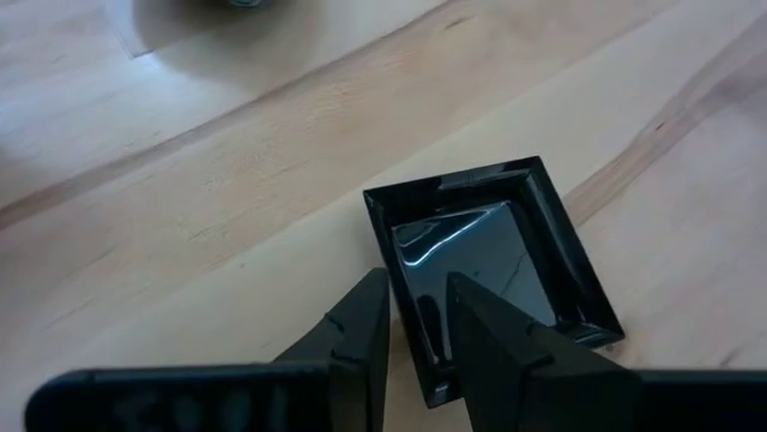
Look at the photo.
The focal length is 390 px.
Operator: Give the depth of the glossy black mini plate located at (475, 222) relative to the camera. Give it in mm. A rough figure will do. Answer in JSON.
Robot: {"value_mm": 129}
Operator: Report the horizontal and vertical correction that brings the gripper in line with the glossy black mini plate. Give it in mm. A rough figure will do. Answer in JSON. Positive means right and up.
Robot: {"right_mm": 19, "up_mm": 10}
